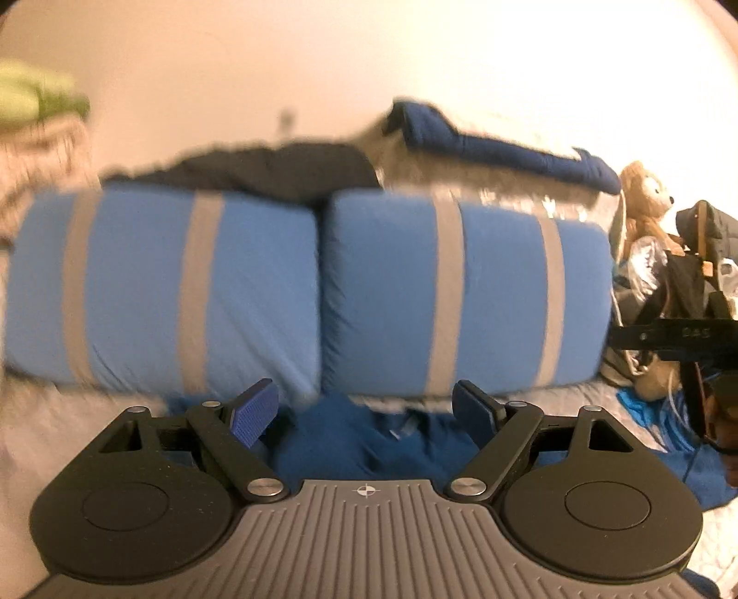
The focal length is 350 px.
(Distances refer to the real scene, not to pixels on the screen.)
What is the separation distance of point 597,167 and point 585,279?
0.870 feet

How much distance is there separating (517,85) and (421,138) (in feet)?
1.59

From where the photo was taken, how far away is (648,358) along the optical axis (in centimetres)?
53.1

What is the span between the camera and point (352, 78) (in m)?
0.66

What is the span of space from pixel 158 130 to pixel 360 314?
2.169 ft

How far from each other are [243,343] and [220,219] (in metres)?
0.18

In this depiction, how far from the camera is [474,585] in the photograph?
0.119ft

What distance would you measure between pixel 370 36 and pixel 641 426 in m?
1.02

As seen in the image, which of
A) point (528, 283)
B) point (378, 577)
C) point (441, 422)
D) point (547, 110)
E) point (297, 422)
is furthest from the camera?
point (547, 110)

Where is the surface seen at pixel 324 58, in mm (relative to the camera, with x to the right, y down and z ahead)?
(-94, -576, 633)

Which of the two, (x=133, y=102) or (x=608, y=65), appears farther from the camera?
(x=608, y=65)

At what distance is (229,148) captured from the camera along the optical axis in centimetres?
51.8

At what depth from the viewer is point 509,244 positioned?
52.5cm

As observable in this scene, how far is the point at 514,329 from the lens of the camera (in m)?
0.53

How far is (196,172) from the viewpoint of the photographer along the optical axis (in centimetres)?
45.8

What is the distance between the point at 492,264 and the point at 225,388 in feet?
1.47

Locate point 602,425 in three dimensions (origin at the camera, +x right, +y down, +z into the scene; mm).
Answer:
(68, 34, 77)

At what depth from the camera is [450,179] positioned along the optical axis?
600 millimetres

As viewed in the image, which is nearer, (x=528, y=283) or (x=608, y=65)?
(x=528, y=283)

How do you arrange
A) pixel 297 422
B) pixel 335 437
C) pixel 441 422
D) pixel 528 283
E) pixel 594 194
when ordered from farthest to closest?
pixel 594 194 > pixel 528 283 > pixel 441 422 > pixel 335 437 > pixel 297 422

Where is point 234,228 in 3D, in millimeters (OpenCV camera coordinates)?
(-185, -113, 451)

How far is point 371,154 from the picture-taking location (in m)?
0.64
